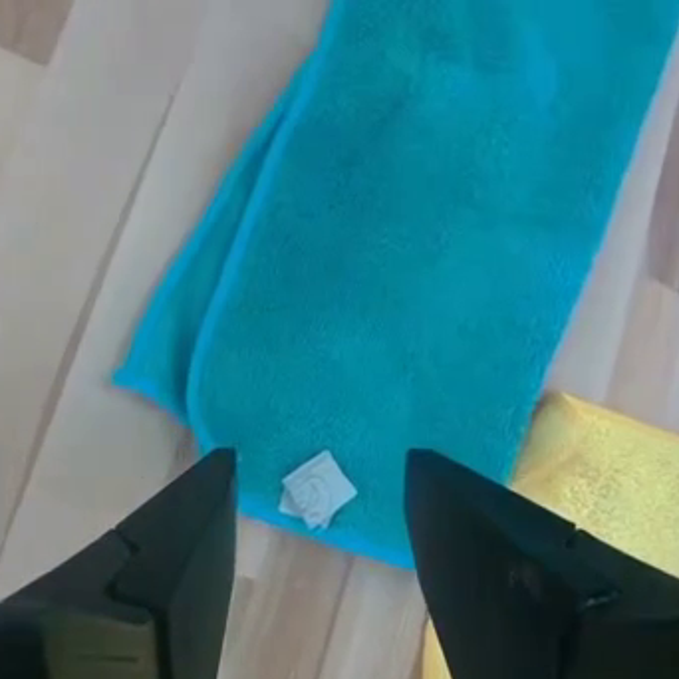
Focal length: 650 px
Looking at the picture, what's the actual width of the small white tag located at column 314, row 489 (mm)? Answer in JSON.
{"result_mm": 25}
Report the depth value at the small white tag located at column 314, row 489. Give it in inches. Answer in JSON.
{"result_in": 9.2}
